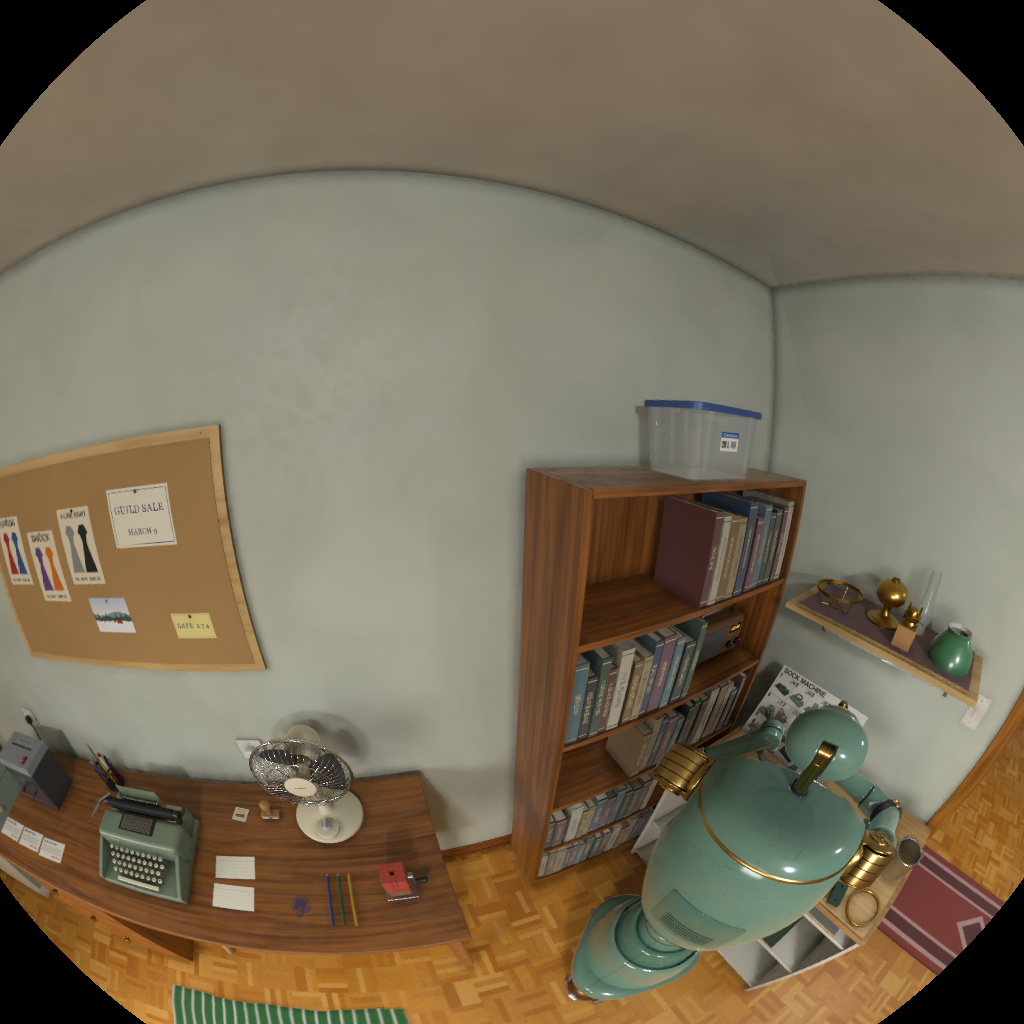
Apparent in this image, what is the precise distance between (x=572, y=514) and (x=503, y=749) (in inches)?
36.30

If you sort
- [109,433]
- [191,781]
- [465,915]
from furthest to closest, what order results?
[465,915], [191,781], [109,433]

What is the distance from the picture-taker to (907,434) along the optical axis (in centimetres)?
68.7

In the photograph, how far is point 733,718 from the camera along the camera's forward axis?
116.0 cm

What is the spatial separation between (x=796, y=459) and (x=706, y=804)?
1.202 meters

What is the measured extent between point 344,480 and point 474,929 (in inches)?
69.28

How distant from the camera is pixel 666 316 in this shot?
927 mm

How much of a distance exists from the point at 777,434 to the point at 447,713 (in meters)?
1.511

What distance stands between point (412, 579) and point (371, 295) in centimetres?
64.3

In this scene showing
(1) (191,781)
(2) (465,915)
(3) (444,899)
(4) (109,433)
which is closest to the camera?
(4) (109,433)

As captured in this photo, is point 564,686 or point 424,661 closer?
point 564,686

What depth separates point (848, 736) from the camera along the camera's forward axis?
35.7cm

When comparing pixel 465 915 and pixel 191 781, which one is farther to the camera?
pixel 465 915

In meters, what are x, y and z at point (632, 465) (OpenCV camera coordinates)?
(0.331, -0.128, 1.001)

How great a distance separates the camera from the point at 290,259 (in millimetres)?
579

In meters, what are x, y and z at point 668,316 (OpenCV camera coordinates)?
(0.451, -0.563, 0.929)

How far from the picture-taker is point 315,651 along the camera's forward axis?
0.810 m

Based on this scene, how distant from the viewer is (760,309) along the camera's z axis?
1063 millimetres

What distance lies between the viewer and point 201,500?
2.042ft

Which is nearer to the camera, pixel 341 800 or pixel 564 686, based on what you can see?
pixel 564 686

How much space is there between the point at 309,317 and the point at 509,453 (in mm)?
543

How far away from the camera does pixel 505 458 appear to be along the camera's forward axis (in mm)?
867

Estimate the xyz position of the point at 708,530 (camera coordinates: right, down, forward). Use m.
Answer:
(0.468, 0.044, 0.820)
